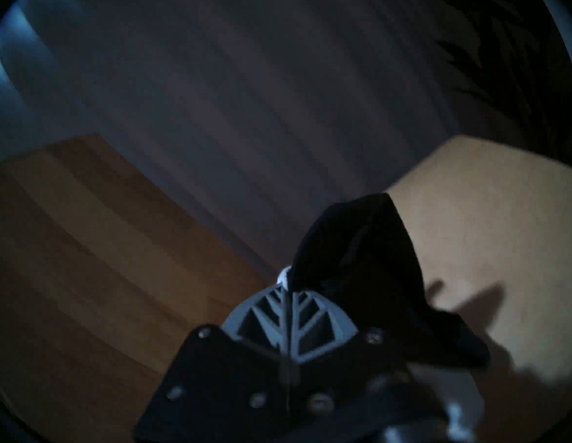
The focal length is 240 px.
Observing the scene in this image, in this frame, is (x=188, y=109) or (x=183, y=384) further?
(x=188, y=109)

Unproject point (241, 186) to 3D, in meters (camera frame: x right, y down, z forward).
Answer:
(-0.173, -0.134, 0.917)

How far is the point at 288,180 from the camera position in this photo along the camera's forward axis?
91.4 cm

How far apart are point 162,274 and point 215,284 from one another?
83mm

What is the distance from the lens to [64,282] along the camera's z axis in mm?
169

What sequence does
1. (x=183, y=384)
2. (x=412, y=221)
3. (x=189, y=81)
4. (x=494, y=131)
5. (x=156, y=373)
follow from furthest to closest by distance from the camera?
(x=494, y=131) > (x=189, y=81) > (x=412, y=221) > (x=156, y=373) > (x=183, y=384)

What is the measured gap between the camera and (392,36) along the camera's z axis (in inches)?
27.74

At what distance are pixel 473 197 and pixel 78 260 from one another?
424 millimetres

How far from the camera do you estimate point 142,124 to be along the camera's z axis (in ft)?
2.63

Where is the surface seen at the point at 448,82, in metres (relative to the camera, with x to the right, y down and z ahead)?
(0.607, -0.519, 0.773)

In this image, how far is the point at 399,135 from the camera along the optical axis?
2.790 ft

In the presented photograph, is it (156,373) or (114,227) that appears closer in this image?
(156,373)

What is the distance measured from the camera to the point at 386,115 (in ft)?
2.68

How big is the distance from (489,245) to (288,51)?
2.616ft

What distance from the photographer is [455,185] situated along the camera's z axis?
28.8 centimetres

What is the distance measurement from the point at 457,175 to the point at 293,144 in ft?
2.08

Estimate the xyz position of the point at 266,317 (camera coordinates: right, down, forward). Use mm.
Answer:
(-8, 37, 90)

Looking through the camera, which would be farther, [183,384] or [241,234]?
[241,234]

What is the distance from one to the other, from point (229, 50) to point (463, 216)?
0.82 m

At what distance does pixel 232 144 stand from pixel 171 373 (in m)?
0.86

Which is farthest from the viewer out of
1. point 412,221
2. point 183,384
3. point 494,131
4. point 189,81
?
point 494,131

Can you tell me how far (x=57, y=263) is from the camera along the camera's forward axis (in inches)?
6.82

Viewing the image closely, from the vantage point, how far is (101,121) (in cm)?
78.3
